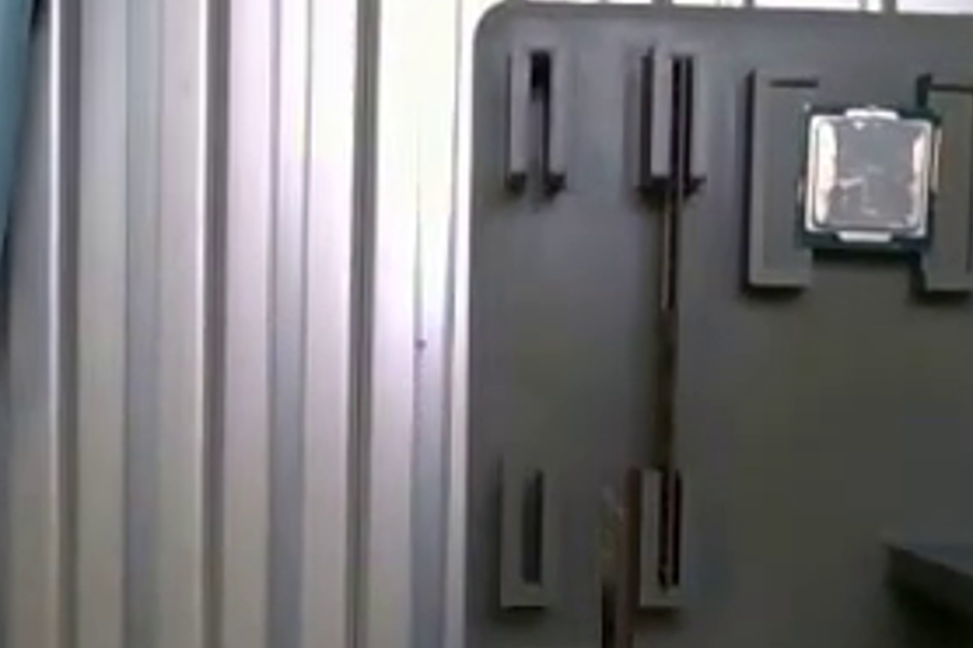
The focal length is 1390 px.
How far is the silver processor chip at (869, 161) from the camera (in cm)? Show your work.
Actual size ~ 3.6 cm
Edges: (865, 248), (873, 108)
Size in the image = sqrt((873 - 865)**2 + (248 - 108)**2) = 140 px
Distance from the camera = focal length * actual size / size in the image = 1390 * 3.6 / 140 = 35.7 cm
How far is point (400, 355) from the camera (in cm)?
37.9
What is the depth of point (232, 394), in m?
0.38
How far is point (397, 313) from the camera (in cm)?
37.8
